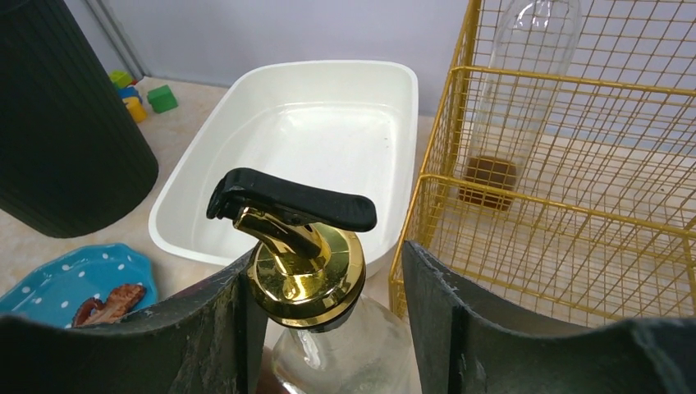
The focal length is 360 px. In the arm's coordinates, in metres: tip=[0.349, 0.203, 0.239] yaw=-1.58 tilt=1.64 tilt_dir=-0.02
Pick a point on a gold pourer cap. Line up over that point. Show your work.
Gold pourer cap: pixel (305, 271)
Spot straight below the gripper: below the picture
Offset right in the picture ≈ -0.004 m
Offset up in the picture ≈ -0.035 m, after correcting for the viewing angle (in raw pixels, the point is above the landing spot)
Picture right, in the arm's axes = (cos(yaw), sin(yaw)) = (cos(-1.58), sin(-1.58)) = (-0.009, -1.000)
Picture up, in the arm's axes = (-sin(yaw), cos(yaw)) = (1.000, -0.009)
Move = offset right · picture right + offset up · picture up = -0.004 · (-0.009, -1.000) + (-0.035) · (1.000, -0.009) = (-0.035, 0.004) m
Goal = tip + move = (0.349, 0.203) + (-0.035, 0.004) = (0.314, 0.207) m
Length of the move = √((-0.035)² + 0.004²) = 0.035 m
Lined up before moving (within 0.02 m)? 0.035 ≥ 0.02, so no
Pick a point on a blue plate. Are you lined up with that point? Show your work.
Blue plate: pixel (98, 267)
Spot straight below the gripper: below the picture
Offset right in the picture ≈ -0.325 m
Offset up in the picture ≈ 0.150 m
Picture right, in the arm's axes = (cos(yaw), sin(yaw)) = (cos(-1.58), sin(-1.58)) = (-0.009, -1.000)
Picture up, in the arm's axes = (-sin(yaw), cos(yaw)) = (1.000, -0.009)
Move = offset right · picture right + offset up · picture up = -0.325 · (-0.009, -1.000) + 0.150 · (1.000, -0.009) = (0.153, 0.324) m
Goal = tip + move = (0.349, 0.203) + (0.153, 0.324) = (0.502, 0.527) m
Length of the move = √(0.153² + 0.324²) = 0.358 m
Lined up (within 0.02 m)? 0.358 ≥ 0.02, so no
